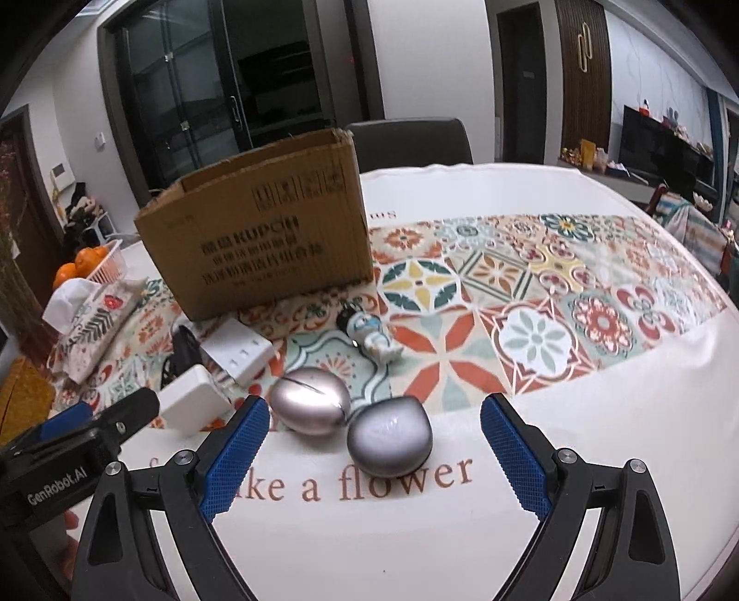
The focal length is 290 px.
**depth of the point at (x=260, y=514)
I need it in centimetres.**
Approx. 15.1 cm

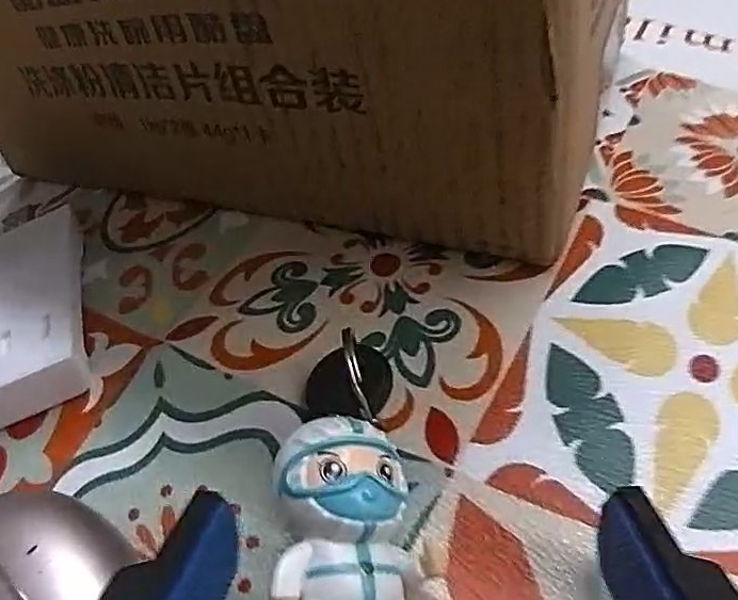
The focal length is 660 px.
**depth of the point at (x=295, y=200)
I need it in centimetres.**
Approx. 19.5 cm

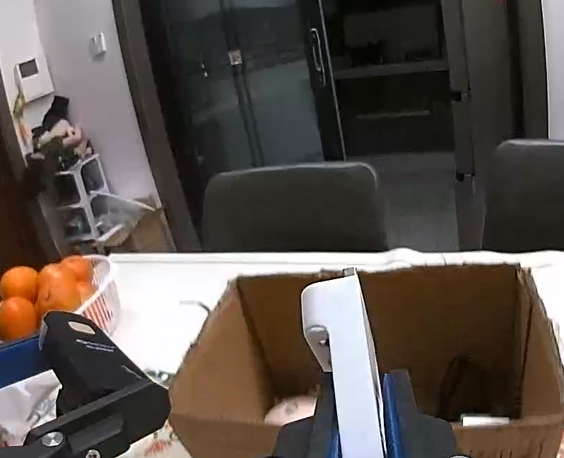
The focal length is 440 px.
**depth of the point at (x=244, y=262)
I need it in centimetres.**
Approx. 73.9 cm

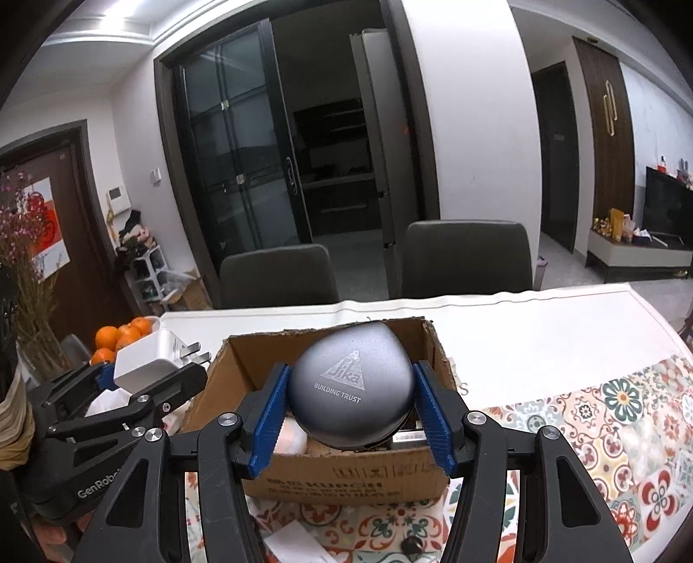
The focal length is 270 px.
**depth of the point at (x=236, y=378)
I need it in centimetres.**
Approx. 29.2 cm

